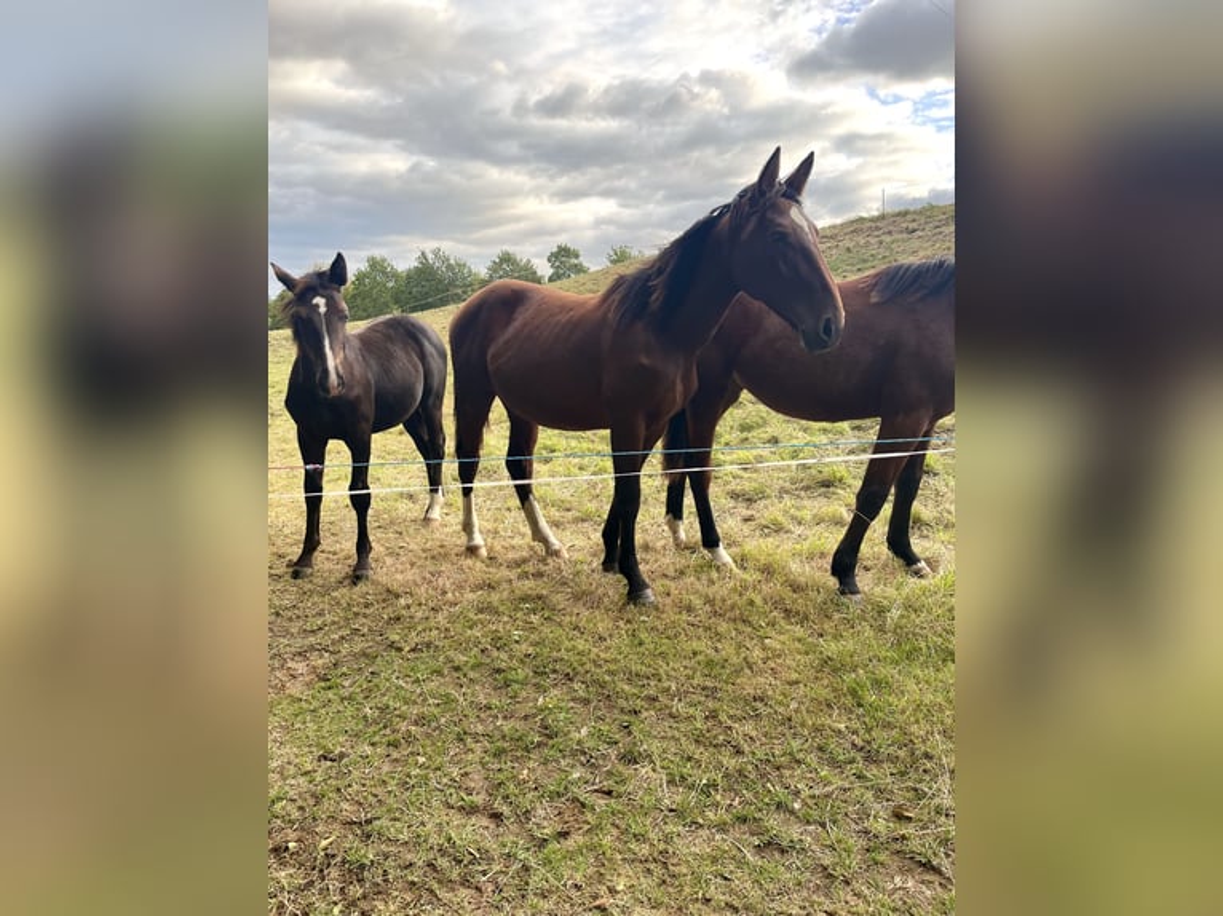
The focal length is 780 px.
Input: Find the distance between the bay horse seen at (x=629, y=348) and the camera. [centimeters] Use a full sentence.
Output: From where the picture was taken, the bay horse seen at (x=629, y=348) is about 266.9 centimeters away.
